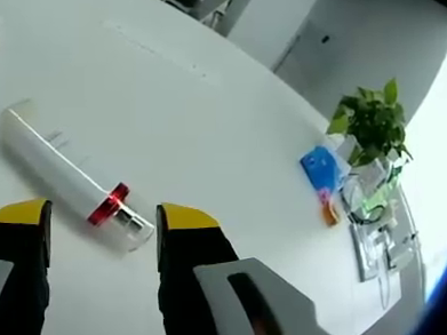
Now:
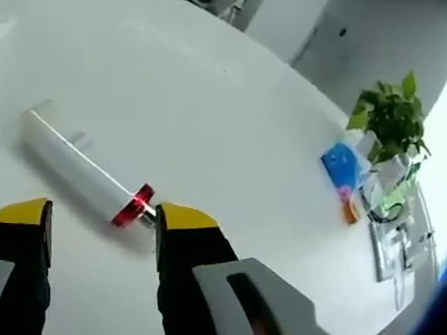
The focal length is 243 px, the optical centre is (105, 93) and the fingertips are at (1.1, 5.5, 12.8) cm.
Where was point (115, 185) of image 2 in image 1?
[90, 184]
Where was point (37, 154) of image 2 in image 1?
[15, 153]
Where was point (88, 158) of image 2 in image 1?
[65, 157]
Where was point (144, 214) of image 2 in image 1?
[119, 212]
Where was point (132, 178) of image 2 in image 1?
[108, 177]
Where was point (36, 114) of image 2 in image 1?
[14, 113]
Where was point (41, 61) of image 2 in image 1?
[22, 60]
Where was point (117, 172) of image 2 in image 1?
[92, 170]
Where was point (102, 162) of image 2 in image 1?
[77, 161]
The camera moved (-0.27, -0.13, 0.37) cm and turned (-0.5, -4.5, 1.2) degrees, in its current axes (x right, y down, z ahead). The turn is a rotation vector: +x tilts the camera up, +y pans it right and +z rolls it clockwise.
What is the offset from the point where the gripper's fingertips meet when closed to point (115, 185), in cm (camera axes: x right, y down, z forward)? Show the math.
Same point in image 1: (90, 184)
Lens distortion: small
With the camera's turn undone = (90, 184) rotated by (0.5, 4.5, -1.2) degrees = (111, 182)
Shift in x = 111 − 115 = -4 px, too small to triangulate
Depth by eye ≈ 17.7 cm
Right of the camera ≈ 0.8 cm
Down from the camera ≈ 7.1 cm
Offset = (right, down, depth) − fingertips = (0.8, 7.1, 17.7) − (1.1, 5.5, 12.8) = (-0.3, 1.6, 4.9) cm
Between the fingers? no
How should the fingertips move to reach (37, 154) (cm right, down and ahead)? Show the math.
Same point in image 1: (15, 153)
Lens distortion: small
With the camera's turn undone = (15, 153) rotated by (0.5, 4.5, -1.2) degrees = (37, 151)
Shift in y = 151 − 154 = -3 px, too small to triangulate
Depth by eye ≈ 21.9 cm
Right of the camera ≈ -6.5 cm
Down from the camera ≈ 5.9 cm
Offset = (right, down, depth) − fingertips = (-6.5, 5.9, 21.9) − (1.1, 5.5, 12.8) = (-7.6, 0.4, 9.1) cm
Between the fingers? no
